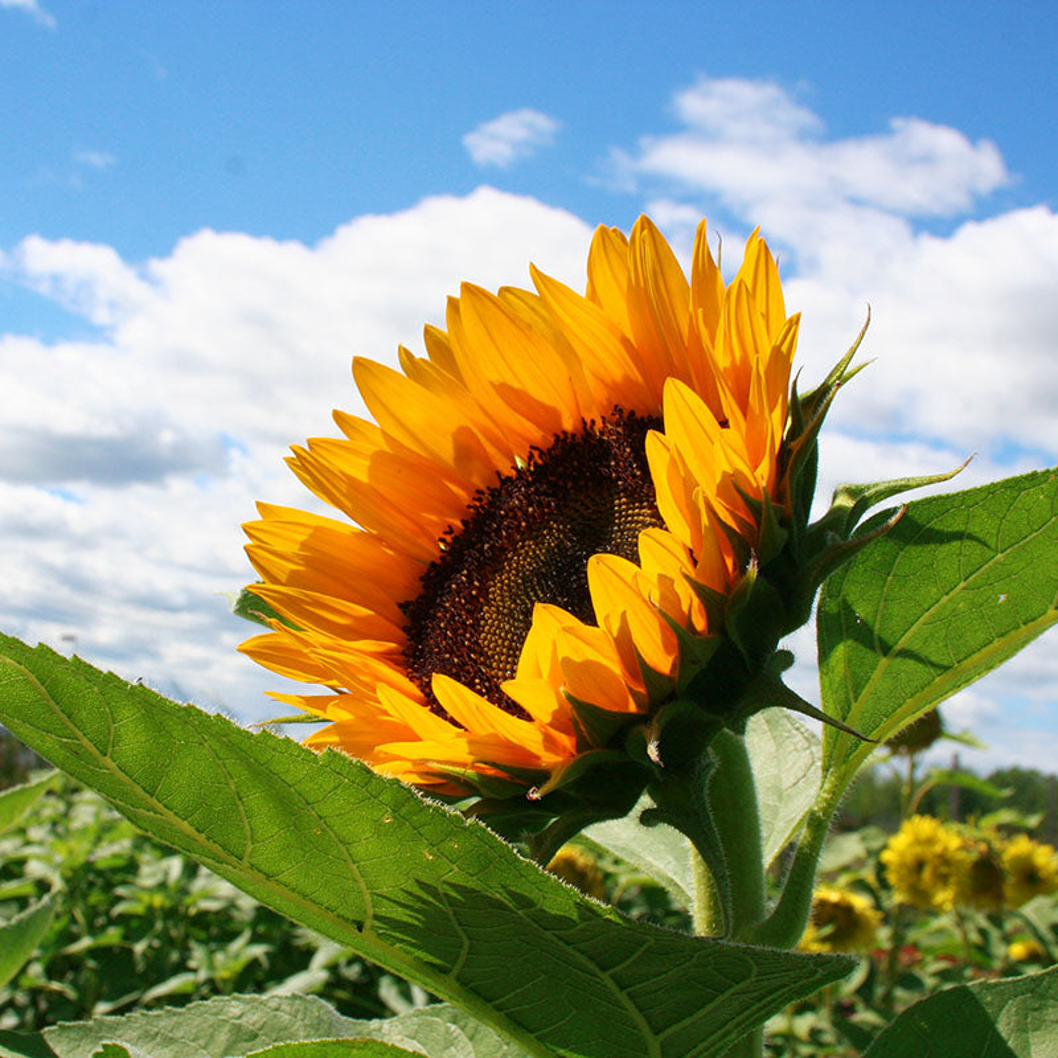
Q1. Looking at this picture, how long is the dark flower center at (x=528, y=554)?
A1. Approx. 10.0cm.

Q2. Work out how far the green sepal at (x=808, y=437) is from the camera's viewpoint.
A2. Approx. 38.7cm.

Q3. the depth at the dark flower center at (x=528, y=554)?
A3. Approx. 50.2cm.

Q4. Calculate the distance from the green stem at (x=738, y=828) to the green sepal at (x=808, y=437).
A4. Approx. 9.6cm.

